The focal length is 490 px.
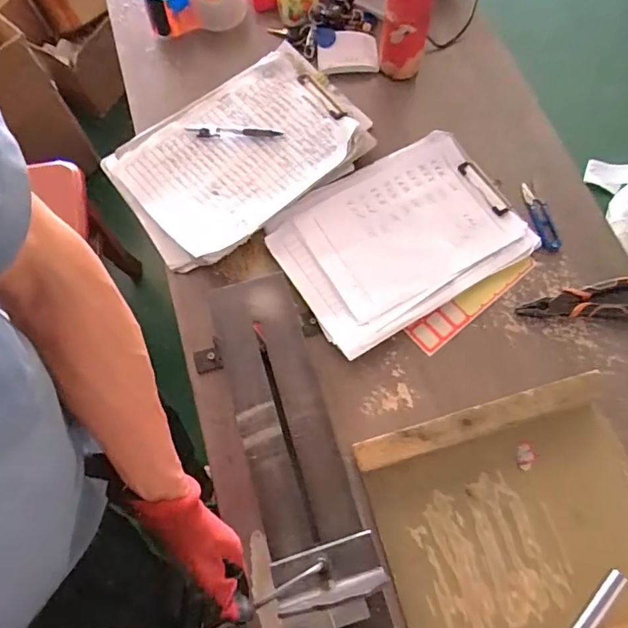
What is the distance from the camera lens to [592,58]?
1.618 meters

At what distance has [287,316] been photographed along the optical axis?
0.589m

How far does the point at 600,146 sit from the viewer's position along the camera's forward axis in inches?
62.60

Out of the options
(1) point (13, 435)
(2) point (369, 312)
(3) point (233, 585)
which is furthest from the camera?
(2) point (369, 312)

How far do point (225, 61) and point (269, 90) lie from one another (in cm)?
14.6

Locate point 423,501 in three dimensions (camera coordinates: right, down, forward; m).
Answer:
(0.122, 0.208, 0.546)

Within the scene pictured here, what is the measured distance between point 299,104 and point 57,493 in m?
0.575

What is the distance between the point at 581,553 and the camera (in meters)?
0.519

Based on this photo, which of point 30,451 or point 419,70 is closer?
point 30,451

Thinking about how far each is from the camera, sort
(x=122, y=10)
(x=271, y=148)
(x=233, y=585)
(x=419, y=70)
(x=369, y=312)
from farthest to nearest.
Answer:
(x=122, y=10)
(x=419, y=70)
(x=271, y=148)
(x=369, y=312)
(x=233, y=585)

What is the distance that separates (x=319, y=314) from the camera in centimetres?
62.3

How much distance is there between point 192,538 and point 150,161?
500 millimetres

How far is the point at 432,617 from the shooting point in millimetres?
506

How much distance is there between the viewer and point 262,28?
797 mm

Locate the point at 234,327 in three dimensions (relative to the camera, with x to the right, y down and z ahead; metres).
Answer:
(-0.095, 0.017, 0.592)

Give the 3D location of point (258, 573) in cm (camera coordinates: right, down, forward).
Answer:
(-6.2, 28.6, 54.3)

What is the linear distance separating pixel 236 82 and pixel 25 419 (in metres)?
0.595

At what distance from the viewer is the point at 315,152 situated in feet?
2.215

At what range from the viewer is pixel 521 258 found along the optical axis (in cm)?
63.9

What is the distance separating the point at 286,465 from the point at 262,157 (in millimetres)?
410

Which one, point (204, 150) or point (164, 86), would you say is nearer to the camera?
point (204, 150)

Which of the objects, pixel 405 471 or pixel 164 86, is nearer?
pixel 405 471

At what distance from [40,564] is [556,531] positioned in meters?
0.491
